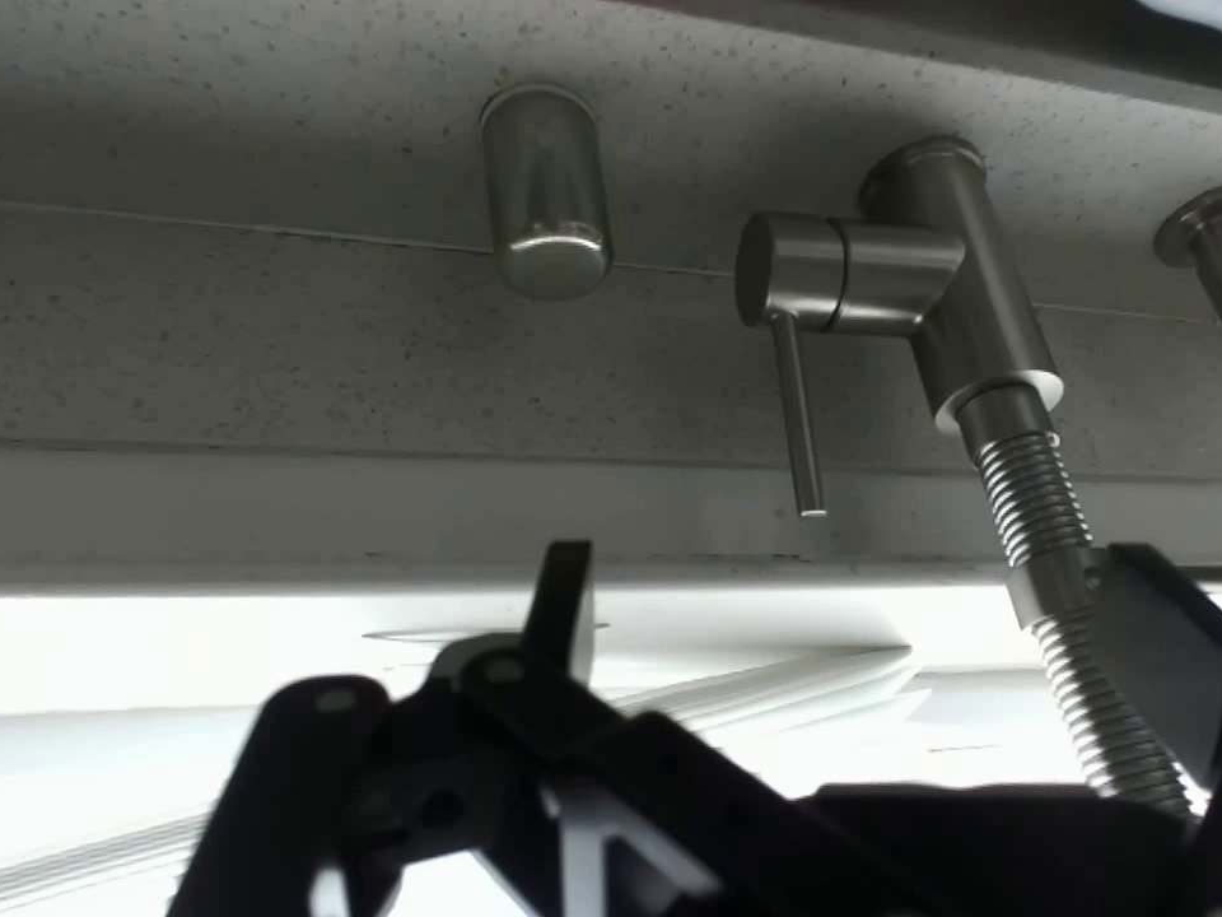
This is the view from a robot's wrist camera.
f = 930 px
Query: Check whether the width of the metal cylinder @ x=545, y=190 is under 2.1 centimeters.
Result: no
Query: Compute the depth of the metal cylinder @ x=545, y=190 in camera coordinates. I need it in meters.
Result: 0.325 meters from the camera.
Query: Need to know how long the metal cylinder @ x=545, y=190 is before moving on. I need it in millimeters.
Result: 80 millimeters or so.
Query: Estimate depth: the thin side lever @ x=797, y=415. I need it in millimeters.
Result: 335 millimeters or so.
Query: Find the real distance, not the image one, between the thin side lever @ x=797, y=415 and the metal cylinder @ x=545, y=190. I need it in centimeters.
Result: Estimated: 11.9 centimeters.
